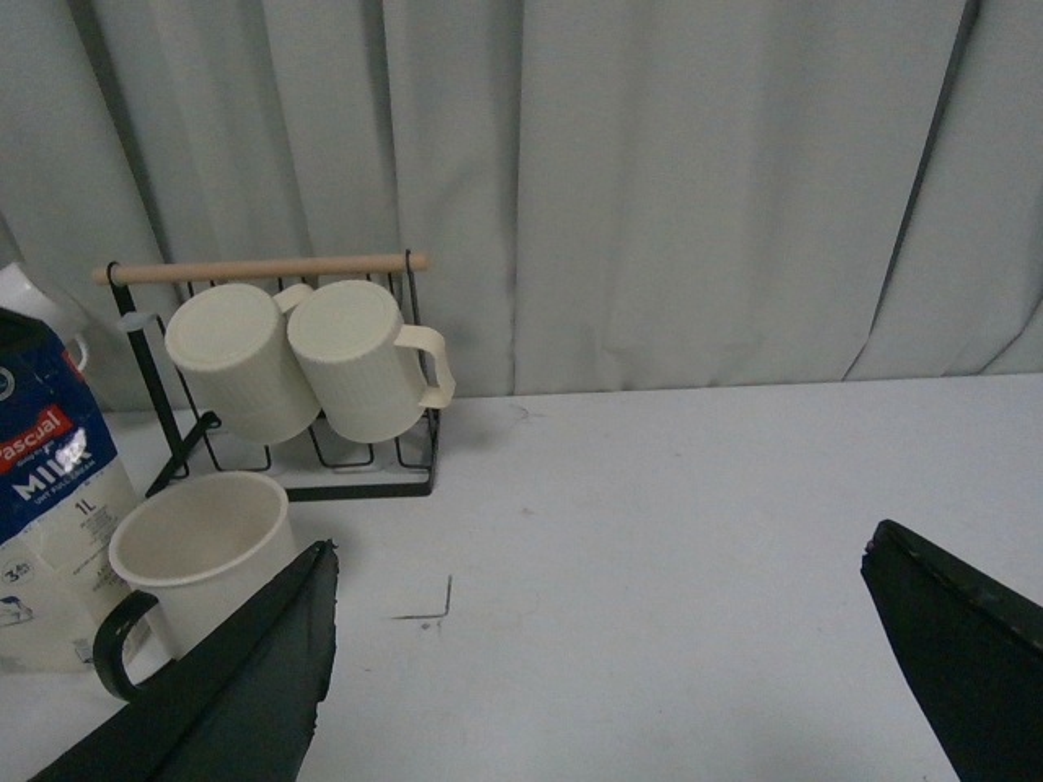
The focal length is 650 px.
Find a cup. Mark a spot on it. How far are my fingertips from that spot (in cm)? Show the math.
Where the fingertips would meet: pixel (573, 544), depth ≈ 10.0 cm
Cup: pixel (352, 342), depth ≈ 42.1 cm
Forward = object depth - fingertip depth = 42.1 - 10.0 = 32.1 cm
Right of the fingertips ≈ -11.8 cm
Down from the fingertips ≈ -5.9 cm
Distance = √(forward² + right² + down²) = √(32.1² + (-11.8)² + (-5.9)²) = 34.7 cm
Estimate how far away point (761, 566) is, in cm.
44.6
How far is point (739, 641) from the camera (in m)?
0.39
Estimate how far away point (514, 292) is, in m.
0.57
